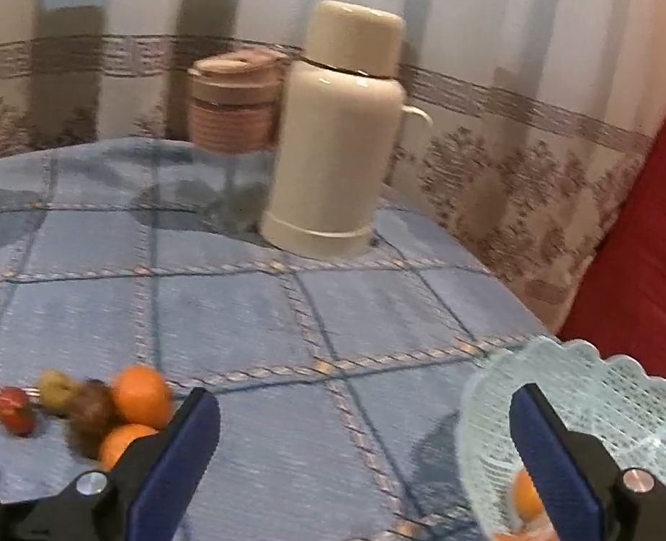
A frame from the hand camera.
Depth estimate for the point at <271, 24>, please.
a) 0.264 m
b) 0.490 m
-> b) 0.490 m
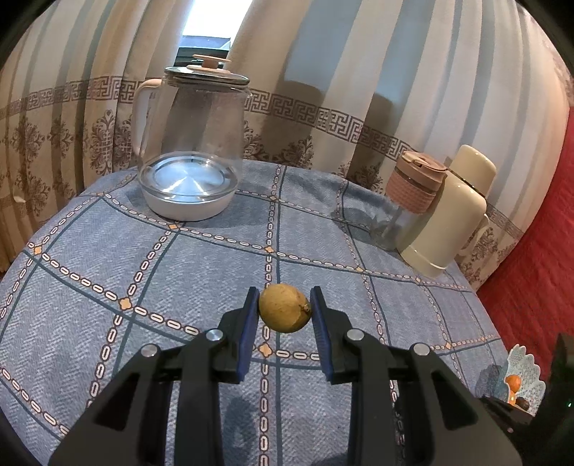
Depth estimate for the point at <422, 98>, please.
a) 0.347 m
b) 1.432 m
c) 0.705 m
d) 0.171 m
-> a) 0.347 m
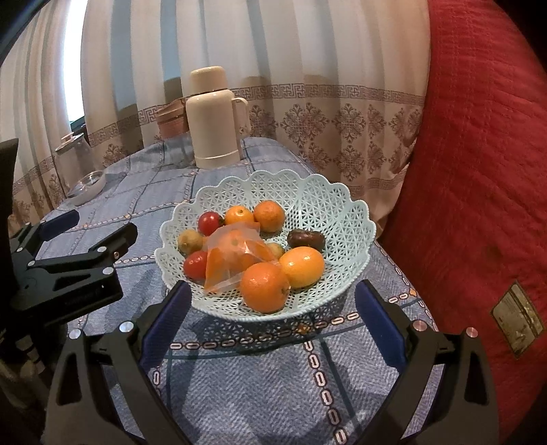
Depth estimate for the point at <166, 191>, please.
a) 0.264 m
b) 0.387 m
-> b) 0.387 m
